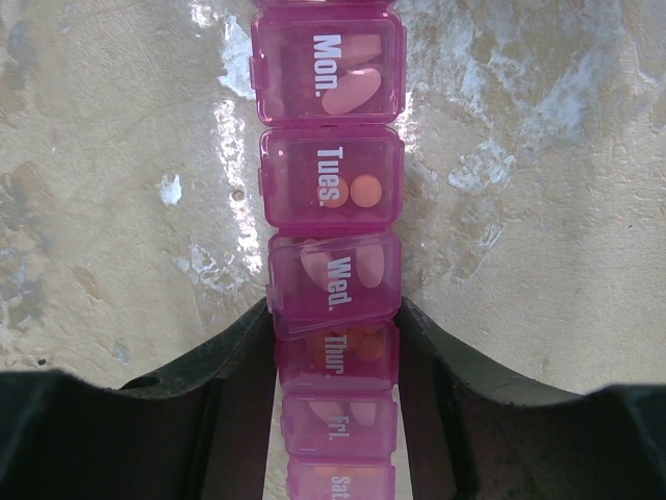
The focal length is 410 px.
the pink pill organiser at [331, 177] aperture needed: 2.8 centimetres
object length the pink pill organiser at [331, 177]: 4.0 centimetres
the pink pill organiser at [331, 177] depth value: 11.3 centimetres
